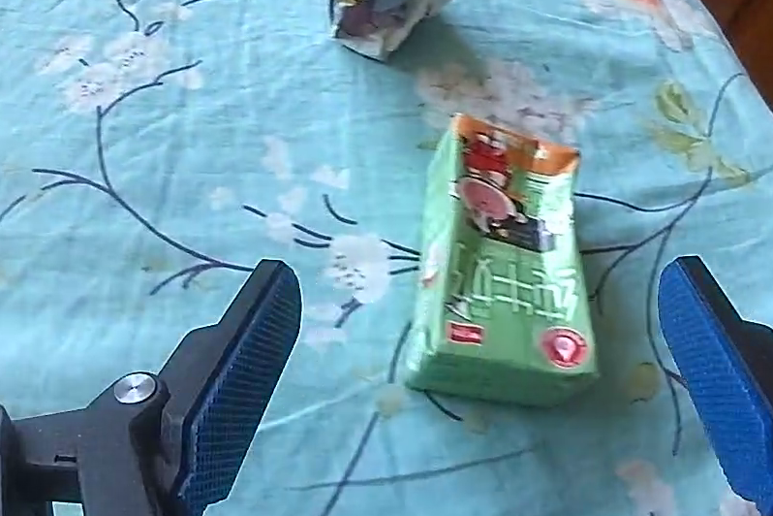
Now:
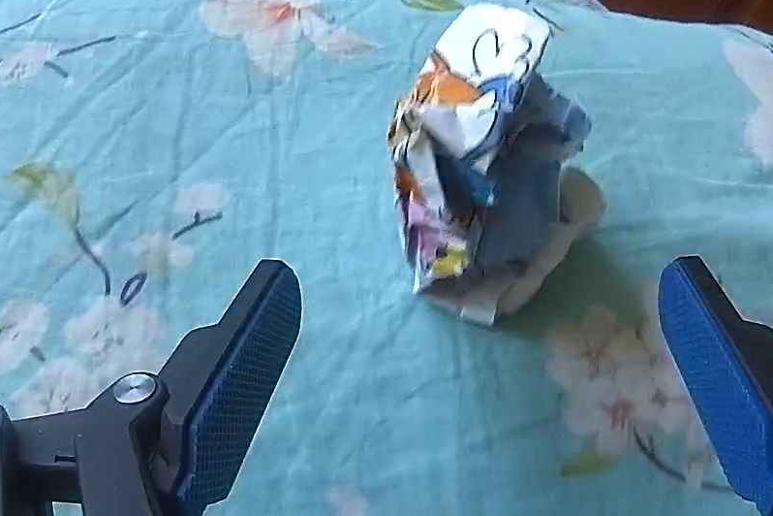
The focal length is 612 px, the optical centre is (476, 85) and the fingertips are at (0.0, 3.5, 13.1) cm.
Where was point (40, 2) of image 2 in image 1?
out of view
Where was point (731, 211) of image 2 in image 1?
[559, 32]
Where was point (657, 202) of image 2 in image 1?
[502, 19]
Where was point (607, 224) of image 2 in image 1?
[463, 23]
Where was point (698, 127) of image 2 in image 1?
out of view
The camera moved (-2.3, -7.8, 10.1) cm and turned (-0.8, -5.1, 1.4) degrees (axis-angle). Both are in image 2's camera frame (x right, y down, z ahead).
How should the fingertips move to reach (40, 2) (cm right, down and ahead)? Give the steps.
In image 1: out of view, so can't triangulate
Estimated depth ≈ 18.9 cm
Right of the camera ≈ -16.7 cm
Down from the camera ≈ -3.2 cm
From the fingertips = (right, down, depth) − fingertips = (-16.7, -3.2, 18.9) − (0.0, 3.5, 13.1) = (-16.7, -6.7, 5.8) cm
Between the fingers? no
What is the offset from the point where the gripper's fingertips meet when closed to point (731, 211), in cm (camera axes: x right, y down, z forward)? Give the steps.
In image 1: (559, 32)
Lens distortion: large, but it mostly cancels out here
Corrected for the turn = (559, 32) rotated by (0.8, 5.1, -1.4) degrees = (614, 20)
Parallax in y = 20 − 211 = -191 px
Pixels from centre = 20 − 85 = -65 px
Depth = (focal length × move down − pixels from centre × move ahead) / parallax = (612 × (-7.8) − (-65) × 10.1) / (-191) = (-4773.6 − (-656.5)) / (-191) = -4117.1 / (-191) = 21.6 cm
Right of the camera ≈ 9.7 cm
Down from the camera ≈ 4.8 cm
From the fingertips = (right, down, depth) − fingertips = (9.7, 4.8, 21.6) − (0.0, 3.5, 13.1) = (9.7, 1.3, 8.5) cm
Between the fingers? no
